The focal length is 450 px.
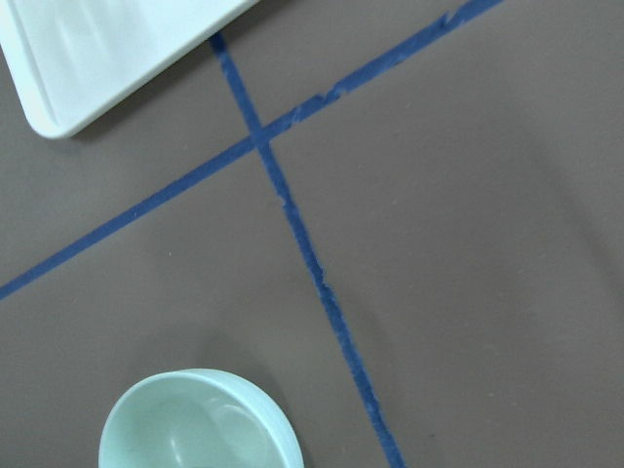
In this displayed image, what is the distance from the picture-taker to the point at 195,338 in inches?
12.63

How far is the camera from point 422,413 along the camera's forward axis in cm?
26.8

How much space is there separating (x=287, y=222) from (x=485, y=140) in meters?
0.129

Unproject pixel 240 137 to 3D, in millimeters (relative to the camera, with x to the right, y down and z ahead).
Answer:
(-49, -64, 303)

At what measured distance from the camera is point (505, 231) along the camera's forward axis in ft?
0.819

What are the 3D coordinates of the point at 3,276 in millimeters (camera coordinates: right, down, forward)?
(-265, 38, 384)

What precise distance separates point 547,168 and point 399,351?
5.23 inches

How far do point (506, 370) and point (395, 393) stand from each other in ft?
0.215

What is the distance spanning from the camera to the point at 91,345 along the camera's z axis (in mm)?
354

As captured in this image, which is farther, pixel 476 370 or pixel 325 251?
pixel 325 251

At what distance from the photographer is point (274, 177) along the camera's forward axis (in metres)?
0.296

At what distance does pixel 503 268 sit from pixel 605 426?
0.317 ft

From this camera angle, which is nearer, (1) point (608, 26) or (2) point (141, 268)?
(1) point (608, 26)

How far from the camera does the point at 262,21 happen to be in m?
0.295

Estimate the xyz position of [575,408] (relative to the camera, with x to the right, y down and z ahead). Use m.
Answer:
(0.141, 0.094, 0.241)

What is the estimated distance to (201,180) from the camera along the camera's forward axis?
0.315m

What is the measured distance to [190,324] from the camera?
322 mm

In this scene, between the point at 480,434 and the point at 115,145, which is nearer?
the point at 480,434

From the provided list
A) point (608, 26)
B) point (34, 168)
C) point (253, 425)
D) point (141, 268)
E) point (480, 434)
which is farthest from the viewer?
point (34, 168)

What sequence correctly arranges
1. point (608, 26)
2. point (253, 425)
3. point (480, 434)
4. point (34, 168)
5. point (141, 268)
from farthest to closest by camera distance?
point (34, 168), point (141, 268), point (253, 425), point (480, 434), point (608, 26)

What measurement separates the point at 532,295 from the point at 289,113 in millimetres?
181

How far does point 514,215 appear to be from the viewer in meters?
0.248

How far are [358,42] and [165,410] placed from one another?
0.872 ft
